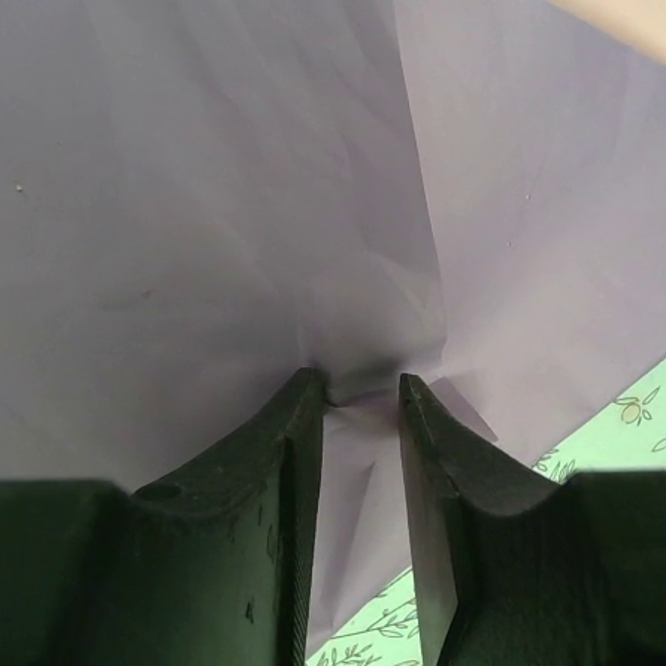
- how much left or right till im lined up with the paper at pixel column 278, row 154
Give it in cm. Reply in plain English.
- The left-right offset of the paper at pixel column 278, row 154 with respect to the end effector is 1.8 cm left.
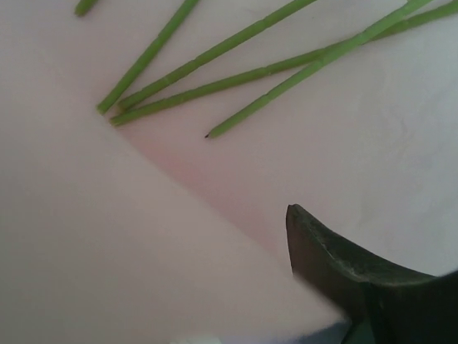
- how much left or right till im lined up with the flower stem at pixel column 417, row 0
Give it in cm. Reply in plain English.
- The left-right offset of the flower stem at pixel column 417, row 0 with respect to the end effector is 8.6 cm right.
